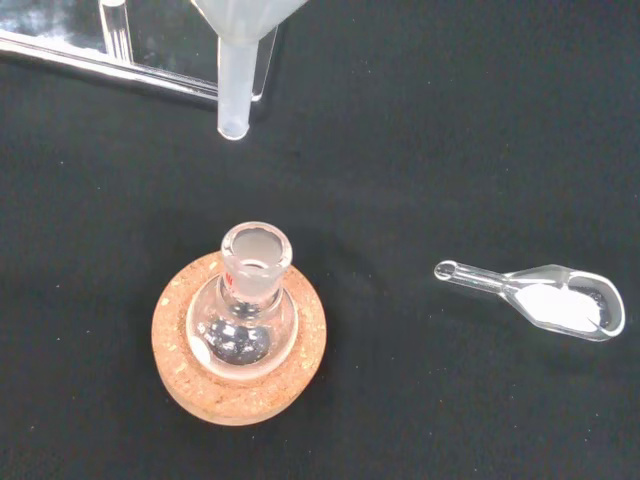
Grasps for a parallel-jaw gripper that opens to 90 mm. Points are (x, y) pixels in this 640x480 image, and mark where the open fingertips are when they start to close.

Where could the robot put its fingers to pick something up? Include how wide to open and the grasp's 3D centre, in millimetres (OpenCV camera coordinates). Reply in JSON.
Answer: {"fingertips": [[153, 375], [303, 227]], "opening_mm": 90, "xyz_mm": [-37, 23, 255]}

